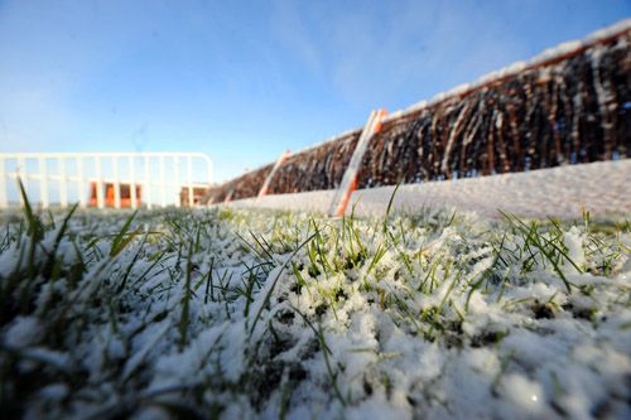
(1) Is the orange marker on fence located at <356, 164> more than 0.06 m in width? Yes or no?
Solution: yes
(2) What's the physical length of the orange marker on fence located at <356, 164> (meters)? Digits only.
Solution: 1.30
